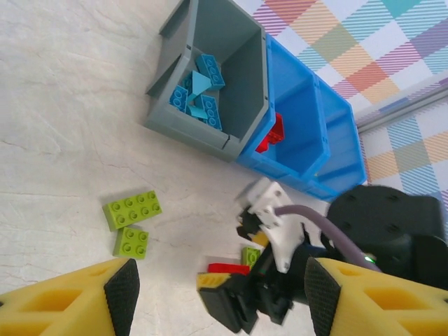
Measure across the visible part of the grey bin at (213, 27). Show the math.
True size ≈ 17.1 cm
Opposite edges: (158, 65), (266, 88)
Size in pixels = √((266 − 158)² + (88 − 65)²) = 110 px
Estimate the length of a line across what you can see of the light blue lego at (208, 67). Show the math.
True size ≈ 7.1 cm
Opposite edges: (202, 55), (219, 89)
Size in pixels = √((219 − 202)² + (89 − 55)²) = 38 px
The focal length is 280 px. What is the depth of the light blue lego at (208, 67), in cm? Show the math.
Depth = focal length × true size ÷ size in pixels = 280 × 7.1 ÷ 38 = 52.3 cm
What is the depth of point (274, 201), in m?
0.258
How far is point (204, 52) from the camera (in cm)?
53.9
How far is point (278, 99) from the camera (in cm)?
62.7
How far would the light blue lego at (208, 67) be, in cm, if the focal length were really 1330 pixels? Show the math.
Depth = focal length × true size ÷ size in pixels = 1330 × 7.1 ÷ 38 = 248.5 cm
